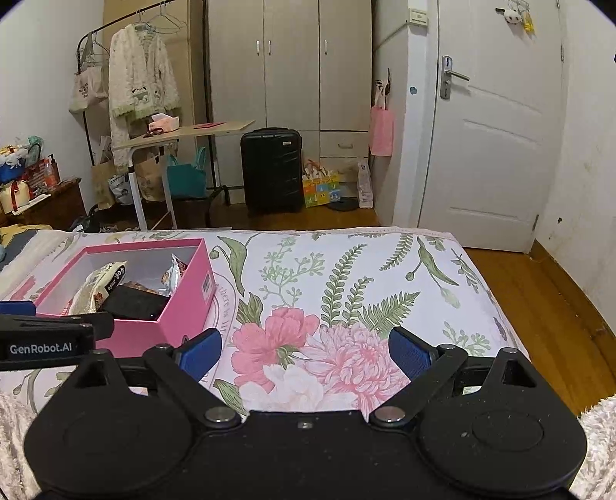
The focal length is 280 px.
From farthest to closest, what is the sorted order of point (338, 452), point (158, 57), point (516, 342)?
1. point (158, 57)
2. point (516, 342)
3. point (338, 452)

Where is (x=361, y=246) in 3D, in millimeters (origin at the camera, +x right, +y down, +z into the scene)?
(129, -47, 625)

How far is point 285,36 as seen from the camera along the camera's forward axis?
1365 mm

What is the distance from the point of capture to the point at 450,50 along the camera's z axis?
0.916m

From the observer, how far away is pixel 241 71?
4.836 feet

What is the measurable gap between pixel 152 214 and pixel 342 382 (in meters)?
1.660

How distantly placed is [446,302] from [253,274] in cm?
36.0

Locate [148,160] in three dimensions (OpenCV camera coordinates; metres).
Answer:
(-0.933, -0.644, 1.459)

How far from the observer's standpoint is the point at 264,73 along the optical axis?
150.1 cm

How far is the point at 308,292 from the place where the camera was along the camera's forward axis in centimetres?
50.3

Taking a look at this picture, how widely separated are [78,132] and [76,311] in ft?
6.220

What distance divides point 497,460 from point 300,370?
0.348 m

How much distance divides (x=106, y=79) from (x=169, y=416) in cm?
212.6

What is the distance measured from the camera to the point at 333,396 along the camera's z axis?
13.12 inches

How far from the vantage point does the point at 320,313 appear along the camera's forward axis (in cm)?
46.0

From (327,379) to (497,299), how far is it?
119.7 centimetres

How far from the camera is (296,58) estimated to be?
146.1 centimetres

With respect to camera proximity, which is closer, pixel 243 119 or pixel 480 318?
pixel 480 318

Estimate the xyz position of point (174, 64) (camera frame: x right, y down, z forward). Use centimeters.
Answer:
(-87.0, -137.1, 142.3)

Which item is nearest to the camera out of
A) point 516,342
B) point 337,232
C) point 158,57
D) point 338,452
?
point 338,452

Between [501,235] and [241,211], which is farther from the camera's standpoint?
[241,211]

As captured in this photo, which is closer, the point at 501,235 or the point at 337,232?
the point at 337,232

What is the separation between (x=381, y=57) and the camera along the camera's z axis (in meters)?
1.367
